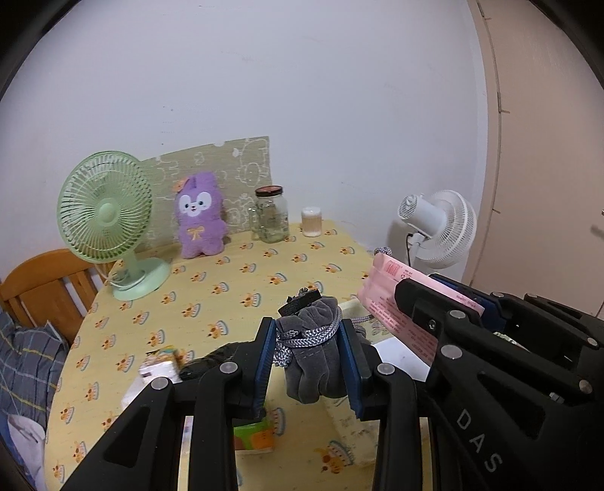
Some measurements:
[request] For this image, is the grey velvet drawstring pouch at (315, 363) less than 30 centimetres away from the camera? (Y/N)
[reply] Y
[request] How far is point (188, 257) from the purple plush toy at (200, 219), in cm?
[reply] 11.0 centimetres
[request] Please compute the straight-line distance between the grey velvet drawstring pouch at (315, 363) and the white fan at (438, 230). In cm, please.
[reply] 73.8 centimetres
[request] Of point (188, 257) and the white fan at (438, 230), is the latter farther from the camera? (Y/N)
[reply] Y
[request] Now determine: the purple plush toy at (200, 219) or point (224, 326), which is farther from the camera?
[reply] The purple plush toy at (200, 219)
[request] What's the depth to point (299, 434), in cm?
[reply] 20.5 centimetres
